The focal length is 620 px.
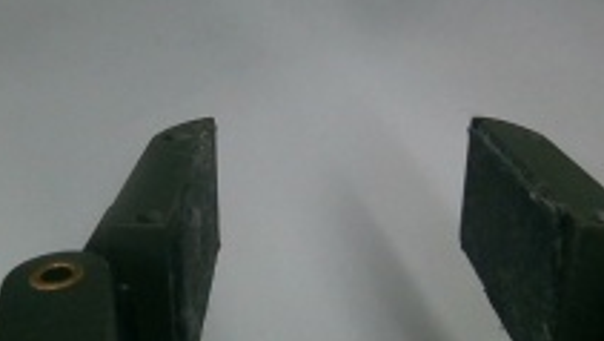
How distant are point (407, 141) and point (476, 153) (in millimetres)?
71

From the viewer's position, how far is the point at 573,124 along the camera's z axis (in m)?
0.160

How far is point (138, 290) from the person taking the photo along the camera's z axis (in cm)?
7.3

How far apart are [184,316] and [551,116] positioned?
0.122 m

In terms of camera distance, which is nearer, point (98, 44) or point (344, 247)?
point (344, 247)

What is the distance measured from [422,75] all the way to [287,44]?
0.044 m

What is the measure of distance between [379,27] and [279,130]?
4.6 cm

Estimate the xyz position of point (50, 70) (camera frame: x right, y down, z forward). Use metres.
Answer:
(-0.087, -0.035, 0.212)

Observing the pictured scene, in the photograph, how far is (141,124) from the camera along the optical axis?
0.627 ft

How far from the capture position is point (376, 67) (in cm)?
18.3

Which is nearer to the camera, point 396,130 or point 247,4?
point 396,130

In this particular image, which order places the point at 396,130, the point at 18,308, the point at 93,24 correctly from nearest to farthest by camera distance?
the point at 18,308, the point at 396,130, the point at 93,24

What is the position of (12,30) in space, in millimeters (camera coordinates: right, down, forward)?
(-108, -52, 227)

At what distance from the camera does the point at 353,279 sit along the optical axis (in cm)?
15.3

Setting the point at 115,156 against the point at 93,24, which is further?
the point at 93,24

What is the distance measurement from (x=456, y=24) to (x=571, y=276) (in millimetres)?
126

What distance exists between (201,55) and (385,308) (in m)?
0.101

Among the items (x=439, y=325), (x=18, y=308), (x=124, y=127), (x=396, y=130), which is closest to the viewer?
(x=18, y=308)

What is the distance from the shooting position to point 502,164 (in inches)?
3.47

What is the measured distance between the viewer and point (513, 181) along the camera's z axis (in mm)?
84

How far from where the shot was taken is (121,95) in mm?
199

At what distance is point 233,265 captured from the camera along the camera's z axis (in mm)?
162

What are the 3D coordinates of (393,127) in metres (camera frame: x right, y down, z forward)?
(0.025, -0.012, 0.172)
